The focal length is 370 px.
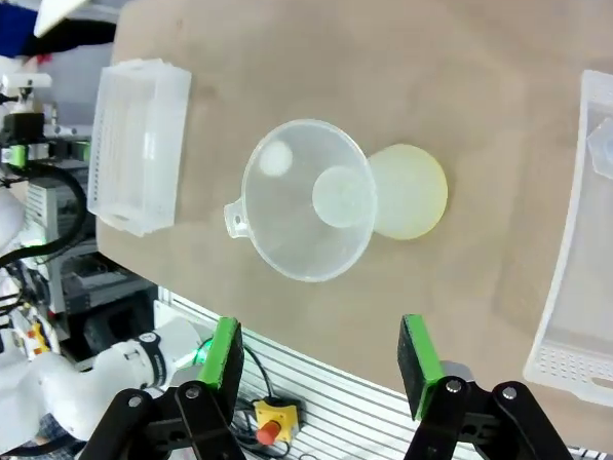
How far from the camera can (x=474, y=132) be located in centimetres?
36.1

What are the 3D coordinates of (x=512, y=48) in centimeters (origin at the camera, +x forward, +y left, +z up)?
(32.3, -22.2, 19.7)

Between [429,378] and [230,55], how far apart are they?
54.5 centimetres

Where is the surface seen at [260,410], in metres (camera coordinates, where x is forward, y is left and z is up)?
(0.682, 0.093, -0.362)

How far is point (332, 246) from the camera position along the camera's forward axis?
9.89 inches

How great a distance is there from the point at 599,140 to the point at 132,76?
0.74 m

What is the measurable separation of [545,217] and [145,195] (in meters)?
0.56

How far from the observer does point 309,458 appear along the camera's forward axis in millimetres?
715

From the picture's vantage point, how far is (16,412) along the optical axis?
452 mm

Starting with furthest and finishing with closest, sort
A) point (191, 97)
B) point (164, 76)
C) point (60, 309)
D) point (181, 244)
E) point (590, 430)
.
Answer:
point (60, 309) → point (181, 244) → point (191, 97) → point (164, 76) → point (590, 430)

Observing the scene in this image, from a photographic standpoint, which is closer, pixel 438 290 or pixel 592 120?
pixel 592 120

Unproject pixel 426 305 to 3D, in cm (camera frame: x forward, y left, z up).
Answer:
(41.1, -14.0, -8.8)

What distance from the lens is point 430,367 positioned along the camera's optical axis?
0.347 ft

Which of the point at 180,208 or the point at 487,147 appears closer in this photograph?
the point at 487,147

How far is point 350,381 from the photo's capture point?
640 mm

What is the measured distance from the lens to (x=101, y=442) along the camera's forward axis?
7.3 centimetres

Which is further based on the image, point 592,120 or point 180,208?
point 180,208

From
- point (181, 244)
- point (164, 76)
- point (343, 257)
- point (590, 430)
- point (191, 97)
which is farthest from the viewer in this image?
point (181, 244)

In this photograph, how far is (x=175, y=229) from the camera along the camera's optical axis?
0.63 metres

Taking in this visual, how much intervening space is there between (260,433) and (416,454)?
0.68 metres

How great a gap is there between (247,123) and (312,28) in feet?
0.54

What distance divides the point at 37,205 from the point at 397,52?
1.71 m

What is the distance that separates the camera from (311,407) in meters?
0.69
